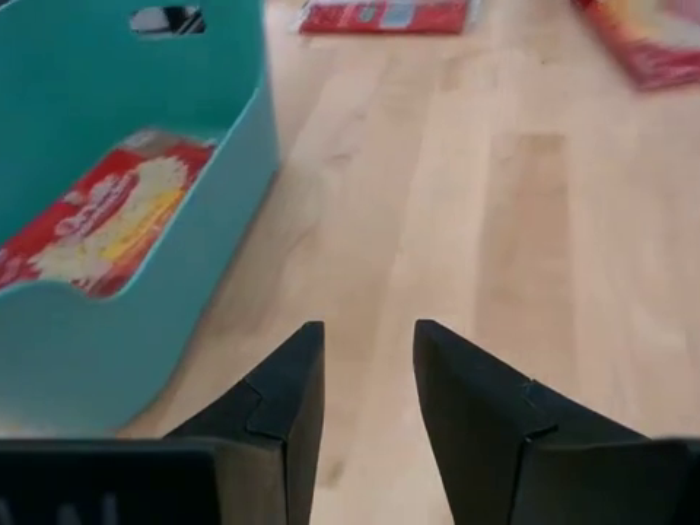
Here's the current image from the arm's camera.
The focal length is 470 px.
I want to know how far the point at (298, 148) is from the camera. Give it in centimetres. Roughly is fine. 36
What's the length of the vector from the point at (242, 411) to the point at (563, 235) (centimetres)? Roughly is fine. 25
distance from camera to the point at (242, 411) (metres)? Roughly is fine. 0.06
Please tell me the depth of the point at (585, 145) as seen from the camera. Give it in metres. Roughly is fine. 0.32
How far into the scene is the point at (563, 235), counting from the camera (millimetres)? 272
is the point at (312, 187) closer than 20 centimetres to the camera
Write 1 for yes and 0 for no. 0
